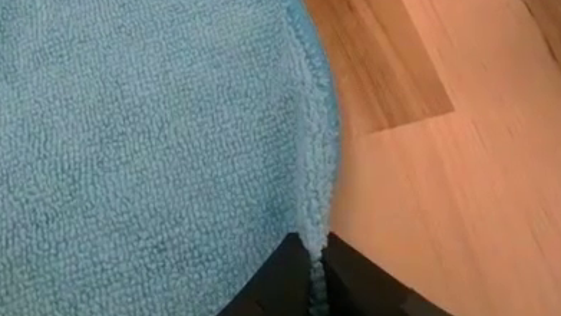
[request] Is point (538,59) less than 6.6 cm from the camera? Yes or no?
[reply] No
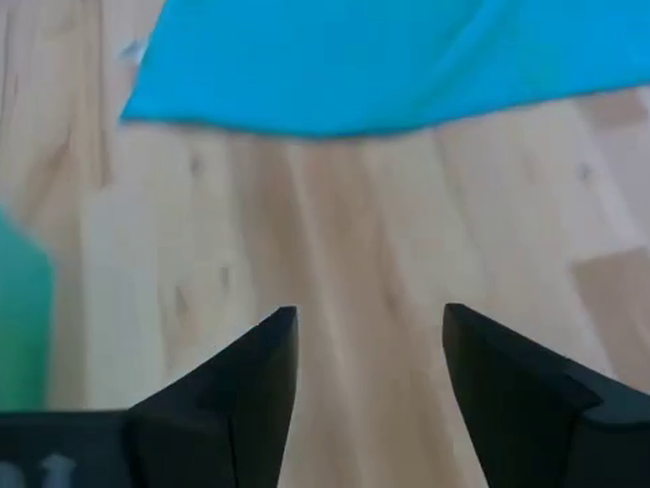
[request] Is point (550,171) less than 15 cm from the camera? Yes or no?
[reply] No
